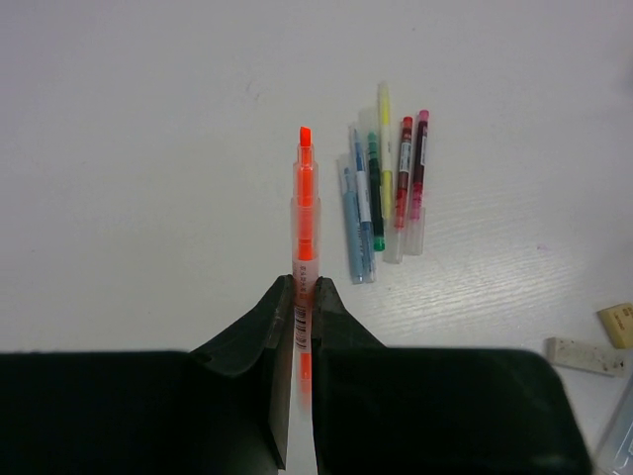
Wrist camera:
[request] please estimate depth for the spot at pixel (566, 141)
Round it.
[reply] 36 cm
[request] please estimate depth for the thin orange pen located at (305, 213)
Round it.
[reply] 12 cm
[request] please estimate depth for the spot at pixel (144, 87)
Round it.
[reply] 39 cm
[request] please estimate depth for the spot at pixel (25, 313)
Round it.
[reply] 34 cm
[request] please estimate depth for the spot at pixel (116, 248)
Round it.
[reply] 35 cm
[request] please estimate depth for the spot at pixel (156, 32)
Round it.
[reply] 41 cm
